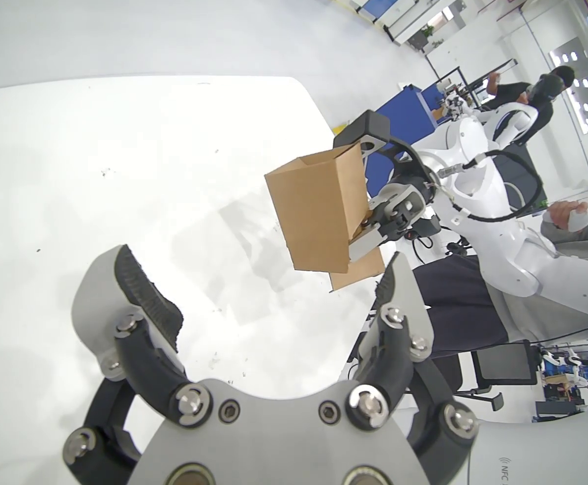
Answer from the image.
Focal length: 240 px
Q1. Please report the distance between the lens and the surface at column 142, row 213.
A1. 280 mm.

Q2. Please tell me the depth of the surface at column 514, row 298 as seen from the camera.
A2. 662 mm.

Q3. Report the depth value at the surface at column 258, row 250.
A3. 386 mm.

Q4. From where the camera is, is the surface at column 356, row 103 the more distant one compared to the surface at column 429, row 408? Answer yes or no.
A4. Yes.

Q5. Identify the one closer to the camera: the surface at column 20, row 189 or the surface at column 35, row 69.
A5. The surface at column 20, row 189.

